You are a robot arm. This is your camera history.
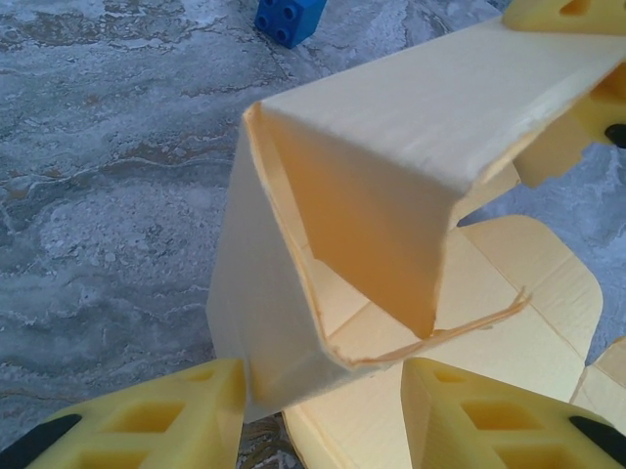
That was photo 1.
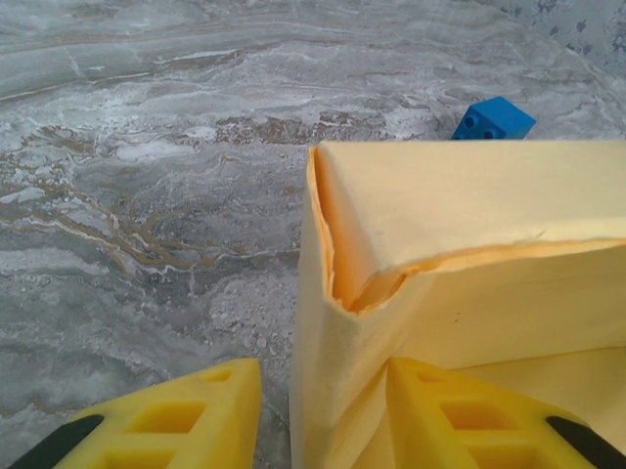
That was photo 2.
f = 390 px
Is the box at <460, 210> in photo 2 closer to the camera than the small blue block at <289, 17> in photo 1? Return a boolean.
true

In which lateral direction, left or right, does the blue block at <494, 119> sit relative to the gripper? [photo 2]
right

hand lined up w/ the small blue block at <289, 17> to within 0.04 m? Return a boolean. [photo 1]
false

